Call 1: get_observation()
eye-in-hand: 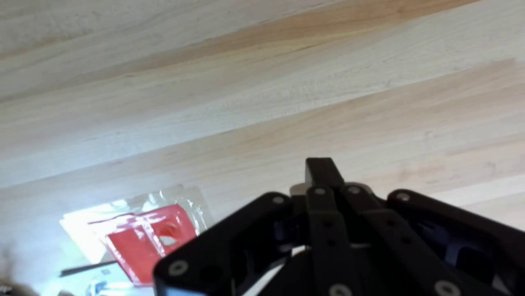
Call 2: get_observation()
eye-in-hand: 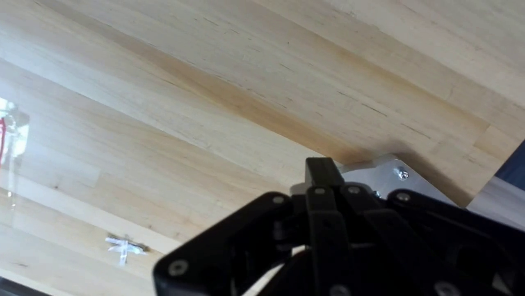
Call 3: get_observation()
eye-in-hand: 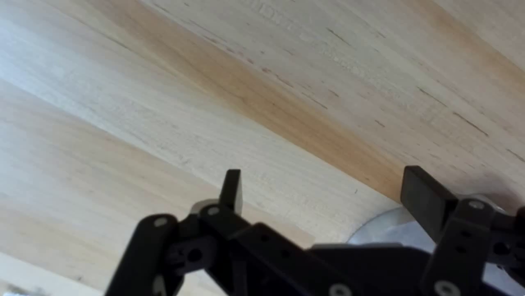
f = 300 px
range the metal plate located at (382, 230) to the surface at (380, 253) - 16.9 centimeters
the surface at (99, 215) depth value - 26.3 centimeters
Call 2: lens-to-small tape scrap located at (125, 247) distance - 48.1 centimeters
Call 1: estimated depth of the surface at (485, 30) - 29.0 centimeters
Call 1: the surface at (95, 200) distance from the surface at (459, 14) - 43.7 centimeters
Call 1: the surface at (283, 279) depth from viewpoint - 8.4 centimeters
